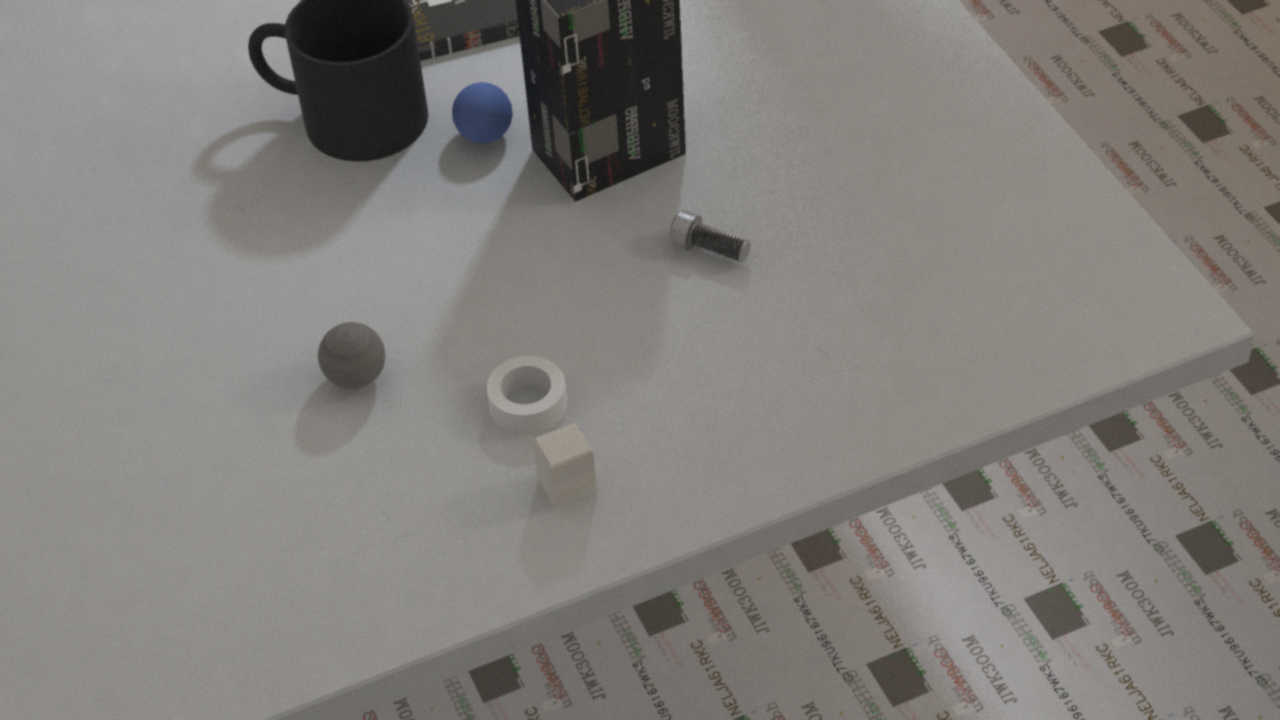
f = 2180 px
Operator: For this image, is the surface at x=1015, y=512 less than 1.7 m away from the camera? Write 1 for yes and 0 for no.
Robot: 0
Operator: Guess how far the bolt located at x=706, y=237 is from the lens. I need it in m. Round it. Tell me briefly.
Robot: Its depth is about 1.4 m.
Operator: How much distance separates the camera from the ball located at x=482, y=112, in m? Round it. Tell me briefly.
Robot: It's about 1.5 m away.
Operator: What's the camera depth reading for the surface at x=911, y=58, in m? Round it. Tell me briefly.
Robot: 1.6 m from the camera.
Operator: The surface at x=420, y=37 from the bolt located at x=706, y=237, distance, in m? Round it. Tell me briefly.
Robot: Somewhere around 0.3 m.
Operator: Which sits in front relative to the camera, the surface at x=825, y=41 or the surface at x=873, y=429? Tell me briefly.
Robot: That would be the surface at x=873, y=429.
Operator: What's farther from the viewpoint: the surface at x=420, y=37 or the surface at x=1220, y=334? Tell me briefly.
Robot: The surface at x=420, y=37 is further.
Operator: I'd like to know the distance between the surface at x=1220, y=334 and the ball located at x=482, y=112. I need it in m. Round it. Tell me briefly.
Robot: Straight line: 0.5 m.
